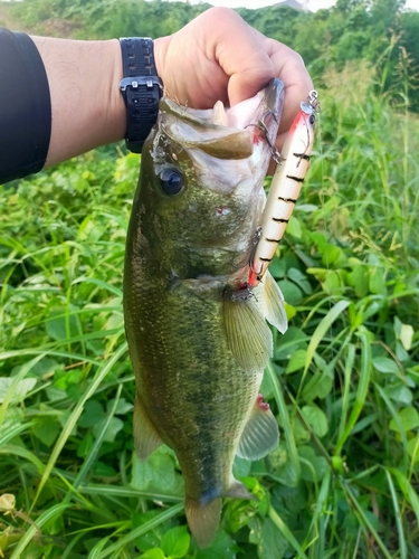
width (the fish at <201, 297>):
3.3 inches.
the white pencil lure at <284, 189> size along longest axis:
3.9 inches.
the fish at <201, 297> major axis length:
9.1 inches.
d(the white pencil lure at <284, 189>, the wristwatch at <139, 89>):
5.9 inches.
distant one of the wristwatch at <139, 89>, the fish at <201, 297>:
The wristwatch.
